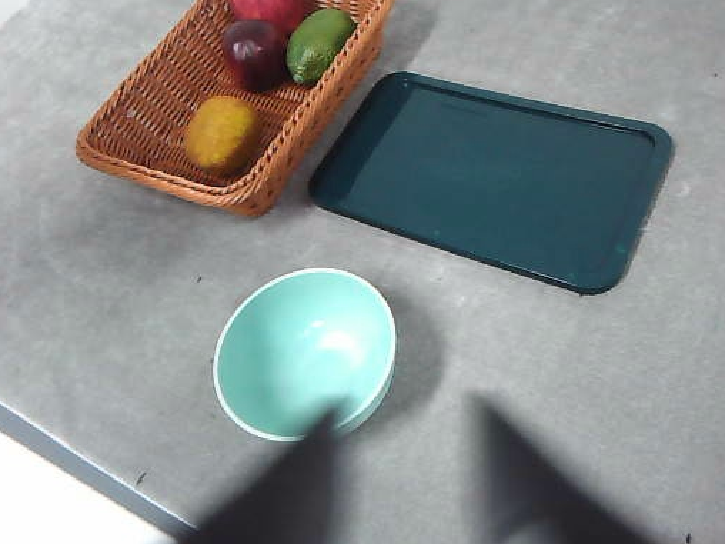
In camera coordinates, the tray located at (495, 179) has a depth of 512 mm.
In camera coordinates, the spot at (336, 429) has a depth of 106 mm.
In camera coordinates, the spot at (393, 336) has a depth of 399 mm.
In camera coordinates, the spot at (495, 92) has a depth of 562 mm.
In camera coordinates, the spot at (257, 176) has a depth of 495 mm.
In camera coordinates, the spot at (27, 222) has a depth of 620 mm.
